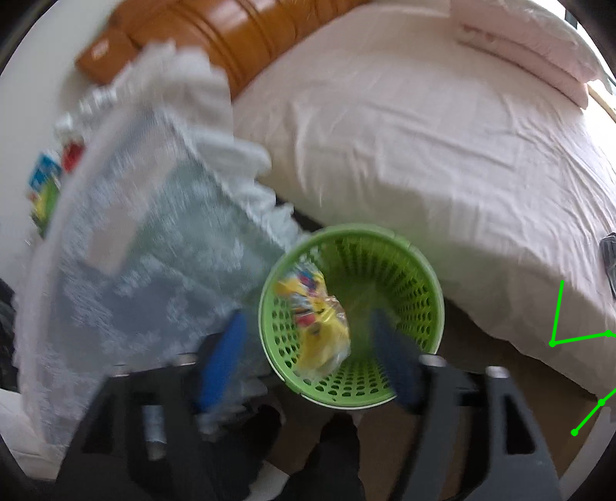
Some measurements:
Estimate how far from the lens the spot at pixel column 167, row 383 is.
Approx. 6.7 cm
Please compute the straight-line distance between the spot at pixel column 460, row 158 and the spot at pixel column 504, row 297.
Approx. 27.8 cm
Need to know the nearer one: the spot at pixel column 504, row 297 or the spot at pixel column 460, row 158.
The spot at pixel column 504, row 297
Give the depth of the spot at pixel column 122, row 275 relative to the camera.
Approx. 19.3 cm
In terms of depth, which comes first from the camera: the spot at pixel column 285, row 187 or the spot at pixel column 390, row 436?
The spot at pixel column 285, row 187
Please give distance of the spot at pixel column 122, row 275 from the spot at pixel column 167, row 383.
Approx. 19.1 cm
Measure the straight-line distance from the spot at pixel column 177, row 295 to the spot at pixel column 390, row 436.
Approx. 86.2 cm
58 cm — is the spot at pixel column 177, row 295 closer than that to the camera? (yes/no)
Yes
